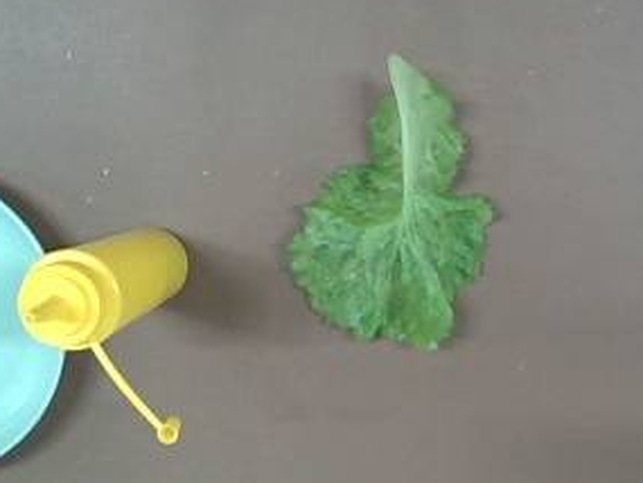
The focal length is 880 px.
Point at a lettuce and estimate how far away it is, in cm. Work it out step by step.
Position in the image: (400, 224)
Endpoints: (345, 329), (459, 127)
Size in the image = sqrt((459 - 345)^2 + (329 - 127)^2) = 232 px
Real size ≈ 14.2 cm
Distance from the camera = focal length * real size / size in the image = 880 * 14.2 / 232 = 53.9 cm
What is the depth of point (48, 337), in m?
0.39
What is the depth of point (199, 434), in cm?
55.8
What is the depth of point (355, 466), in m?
0.56
